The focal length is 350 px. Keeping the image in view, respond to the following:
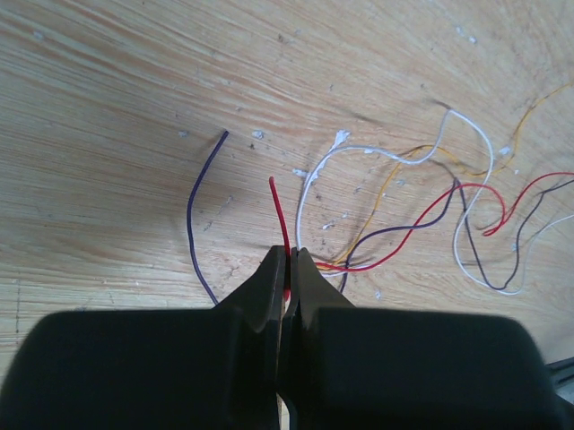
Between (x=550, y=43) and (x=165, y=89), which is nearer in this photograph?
(x=165, y=89)

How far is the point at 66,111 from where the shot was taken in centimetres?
12.5

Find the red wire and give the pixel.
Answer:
(280, 210)

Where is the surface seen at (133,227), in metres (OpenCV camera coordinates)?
(-0.065, 0.005, 0.148)

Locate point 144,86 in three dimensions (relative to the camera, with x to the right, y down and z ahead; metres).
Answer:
(-0.055, -0.050, 0.136)

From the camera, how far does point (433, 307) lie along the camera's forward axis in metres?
0.30

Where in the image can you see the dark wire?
(189, 216)

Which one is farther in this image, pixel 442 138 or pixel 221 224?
pixel 442 138

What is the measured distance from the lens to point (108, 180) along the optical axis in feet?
0.45

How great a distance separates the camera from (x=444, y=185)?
10.25 inches

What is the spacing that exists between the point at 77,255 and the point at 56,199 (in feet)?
0.08

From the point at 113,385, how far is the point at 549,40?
1.231ft

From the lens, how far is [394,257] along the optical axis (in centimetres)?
25.2

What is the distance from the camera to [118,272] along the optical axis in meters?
0.15

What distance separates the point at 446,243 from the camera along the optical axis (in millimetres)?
284

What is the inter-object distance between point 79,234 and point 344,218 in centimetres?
14.0

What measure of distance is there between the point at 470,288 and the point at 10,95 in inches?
14.12

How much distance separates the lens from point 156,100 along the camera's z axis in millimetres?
139
